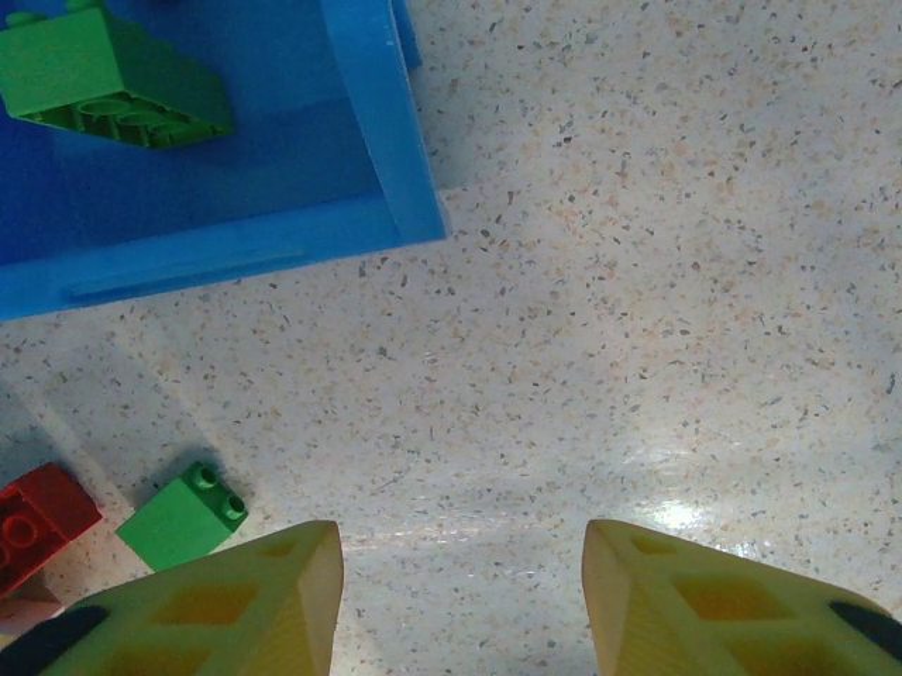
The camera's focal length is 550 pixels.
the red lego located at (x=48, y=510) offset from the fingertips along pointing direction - 9.1cm.
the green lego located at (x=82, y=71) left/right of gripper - Left.
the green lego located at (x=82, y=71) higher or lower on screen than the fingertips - Higher.
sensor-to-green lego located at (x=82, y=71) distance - 13.3cm.
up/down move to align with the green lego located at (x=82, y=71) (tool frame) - Up: 7.3cm.
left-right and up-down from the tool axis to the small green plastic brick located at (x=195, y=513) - Left: 10.2cm, down: 8.1cm.
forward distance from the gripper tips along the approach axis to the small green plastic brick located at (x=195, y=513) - 9.3cm.
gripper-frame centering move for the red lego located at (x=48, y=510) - Left: 15.7cm, down: 7.8cm.
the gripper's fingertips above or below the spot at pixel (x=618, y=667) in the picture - Above.
